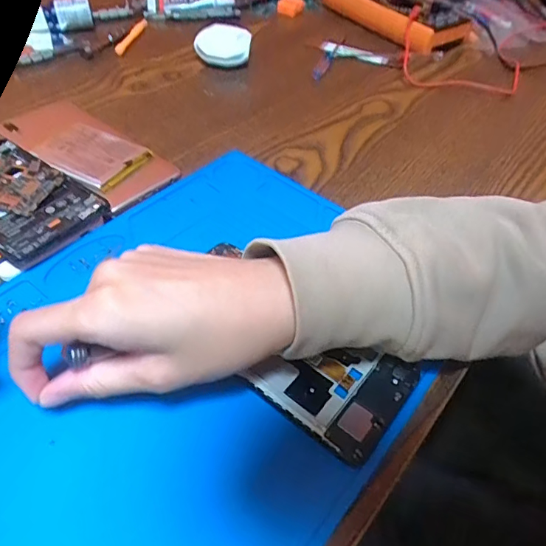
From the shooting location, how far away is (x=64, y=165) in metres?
0.357

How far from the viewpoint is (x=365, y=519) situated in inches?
8.64

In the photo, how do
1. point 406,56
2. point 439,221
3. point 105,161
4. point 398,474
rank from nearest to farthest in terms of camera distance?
point 398,474 < point 439,221 < point 105,161 < point 406,56

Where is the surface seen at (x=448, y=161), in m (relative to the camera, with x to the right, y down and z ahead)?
(0.154, -0.098, 0.418)

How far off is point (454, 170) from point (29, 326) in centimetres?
35.4

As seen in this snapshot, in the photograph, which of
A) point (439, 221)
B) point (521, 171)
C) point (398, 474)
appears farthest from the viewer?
point (521, 171)

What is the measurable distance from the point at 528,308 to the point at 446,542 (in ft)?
0.937

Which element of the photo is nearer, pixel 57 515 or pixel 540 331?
pixel 57 515

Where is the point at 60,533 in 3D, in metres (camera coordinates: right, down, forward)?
(-0.092, 0.112, 0.207)

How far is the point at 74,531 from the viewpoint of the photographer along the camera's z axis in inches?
8.18

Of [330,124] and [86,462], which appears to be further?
[330,124]

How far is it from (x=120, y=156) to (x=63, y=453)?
0.745 feet

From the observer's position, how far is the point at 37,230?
0.995 ft

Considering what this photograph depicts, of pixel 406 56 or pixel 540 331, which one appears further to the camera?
pixel 406 56

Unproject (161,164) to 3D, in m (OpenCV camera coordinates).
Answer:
(-0.088, -0.086, 0.378)

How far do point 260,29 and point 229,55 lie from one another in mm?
126

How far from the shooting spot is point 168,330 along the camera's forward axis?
199 mm

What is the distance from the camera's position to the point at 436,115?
0.477 meters

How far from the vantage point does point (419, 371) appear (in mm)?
265

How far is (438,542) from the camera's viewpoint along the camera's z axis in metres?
0.431

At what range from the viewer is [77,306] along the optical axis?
19.4 centimetres

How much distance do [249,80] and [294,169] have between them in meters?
0.176

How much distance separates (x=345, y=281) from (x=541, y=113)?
0.366m
